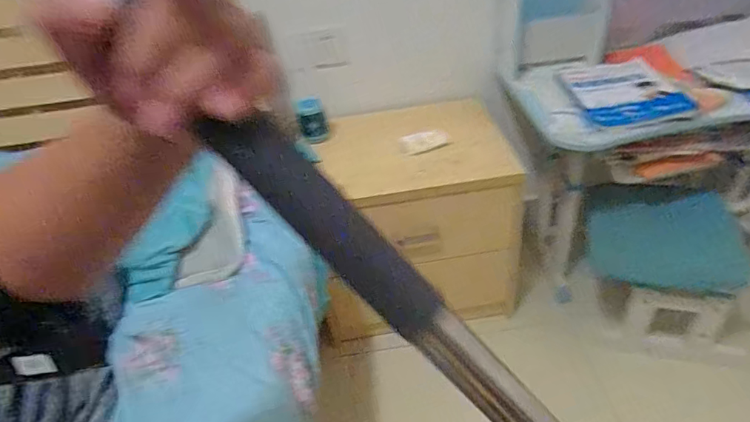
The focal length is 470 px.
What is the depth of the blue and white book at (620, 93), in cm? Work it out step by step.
Endpoints: (558, 75), (698, 109)
Physical size ≈ 31.6 cm
Size in pixels = √((698 − 558)² + (109 − 75)²) = 144 px
Depth = focal length × physical size / size in pixels = 470 × 31.6 / 144 = 103.1 cm
